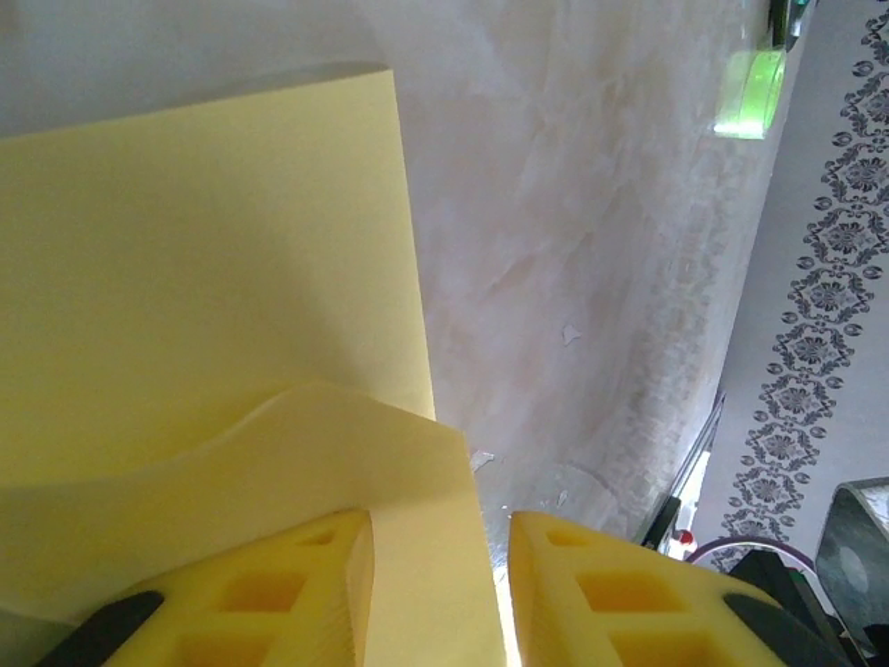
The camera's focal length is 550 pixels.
| end effector tip to the long yellow paper at column 322, row 450 distance (cm) | 3 |
